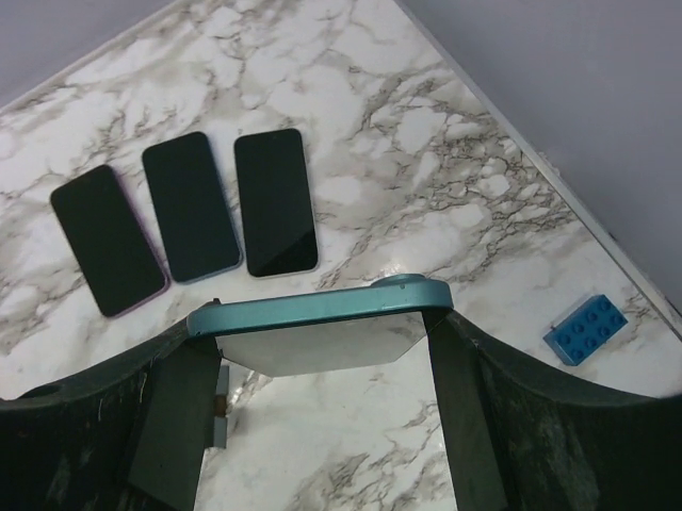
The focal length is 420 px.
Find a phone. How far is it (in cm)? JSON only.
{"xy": [280, 242], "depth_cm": 40.1}
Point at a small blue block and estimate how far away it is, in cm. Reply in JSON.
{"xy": [595, 322], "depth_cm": 36.5}
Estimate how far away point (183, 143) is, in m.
0.42
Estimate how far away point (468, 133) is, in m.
0.42
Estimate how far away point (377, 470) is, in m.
0.37
